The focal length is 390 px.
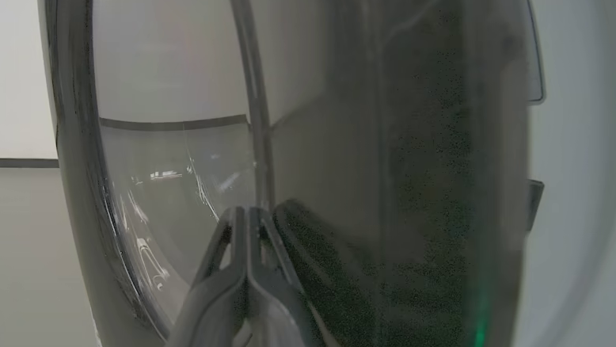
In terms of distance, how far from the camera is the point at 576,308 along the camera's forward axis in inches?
5.43

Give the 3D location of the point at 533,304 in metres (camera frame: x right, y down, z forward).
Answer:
(0.077, 0.045, 0.150)

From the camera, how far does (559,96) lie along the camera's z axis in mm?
130

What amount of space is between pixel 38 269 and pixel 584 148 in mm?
915

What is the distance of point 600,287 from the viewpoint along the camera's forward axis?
0.431 ft

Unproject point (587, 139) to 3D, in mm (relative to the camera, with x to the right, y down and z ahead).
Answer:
(81, -10, 128)

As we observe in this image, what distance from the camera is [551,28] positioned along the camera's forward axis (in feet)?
0.416

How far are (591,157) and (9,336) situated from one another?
2.554 feet

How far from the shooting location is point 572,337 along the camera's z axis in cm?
13.9

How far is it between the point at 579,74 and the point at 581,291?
67 mm

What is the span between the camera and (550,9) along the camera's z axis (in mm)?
125

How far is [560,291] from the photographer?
14.2cm

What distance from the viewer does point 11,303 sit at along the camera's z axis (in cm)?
64.1

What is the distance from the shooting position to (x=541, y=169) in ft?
0.459

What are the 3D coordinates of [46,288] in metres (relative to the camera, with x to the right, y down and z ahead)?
(-0.510, 0.231, 0.688)

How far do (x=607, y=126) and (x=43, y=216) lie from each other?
109.7cm

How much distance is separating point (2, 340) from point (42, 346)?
73mm
